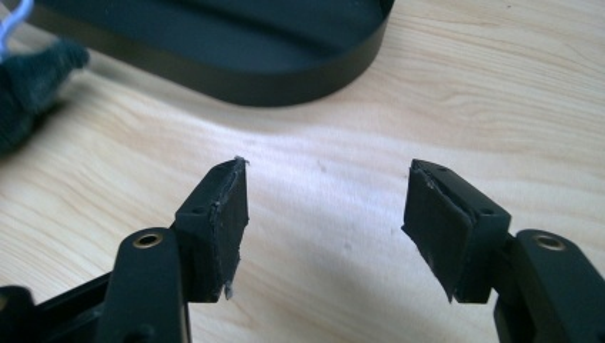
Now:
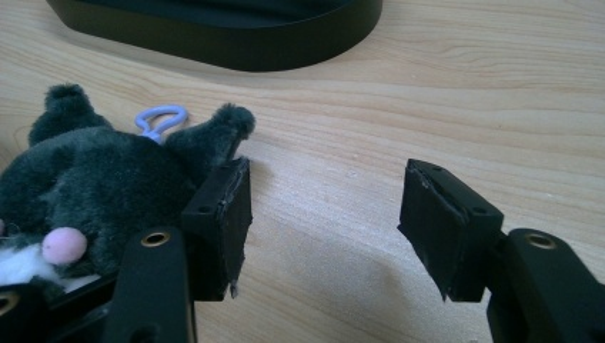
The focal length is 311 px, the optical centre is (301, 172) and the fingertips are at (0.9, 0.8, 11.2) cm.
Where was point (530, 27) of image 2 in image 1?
[531, 76]
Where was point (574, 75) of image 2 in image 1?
[566, 141]
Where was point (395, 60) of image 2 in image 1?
[395, 106]
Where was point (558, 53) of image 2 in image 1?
[555, 112]
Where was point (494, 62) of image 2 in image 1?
[494, 118]
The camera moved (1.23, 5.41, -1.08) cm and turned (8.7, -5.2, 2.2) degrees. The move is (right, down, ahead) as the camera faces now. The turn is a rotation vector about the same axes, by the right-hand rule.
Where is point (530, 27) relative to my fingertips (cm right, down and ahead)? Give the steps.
In image 1: (531, 76)
Lens distortion: small
With the camera's turn undone = (531, 76) rotated by (-8.7, 5.2, -2.2) degrees = (565, 111)
Disparity in y = 111 - 27 = 84 px
Pixels from centre = 111 - 172 = -61 px
Depth = (focal length * move down - pixels from centre * move ahead) / disparity = (311 * 5.41 - (-61) * (-1.08)) / 84 = (1682.51 - 65.88) / 84 = 1616.63 / 84 = 19.2 cm
Right of the camera ≈ 14.3 cm
Down from the camera ≈ -9.0 cm
From the fingertips = (right, down, depth) - fingertips = (14.3, -9.0, 19.2) - (0.9, 0.8, 11.2) = (13.4, -9.8, 8.0) cm
Between the fingers? no
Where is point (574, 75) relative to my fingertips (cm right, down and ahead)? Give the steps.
In image 1: (566, 141)
Lens distortion: small
With the camera's turn undone = (566, 141) rotated by (-8.7, 5.2, -2.2) degrees = (616, 176)
Disparity in y = 176 - 75 = 101 px
Pixels from centre = 176 - 172 = 4 px
Depth = (focal length * move down - pixels from centre * move ahead) / disparity = (311 * 5.41 - 4 * (-1.08)) / 101 = (1682.51 - (-4.32)) / 101 = 1686.83 / 101 = 16.7 cm
Right of the camera ≈ 14.8 cm
Down from the camera ≈ -5.3 cm
From the fingertips = (right, down, depth) - fingertips = (14.8, -5.3, 16.7) - (0.9, 0.8, 11.2) = (13.9, -6.1, 5.5) cm
Between the fingers? no
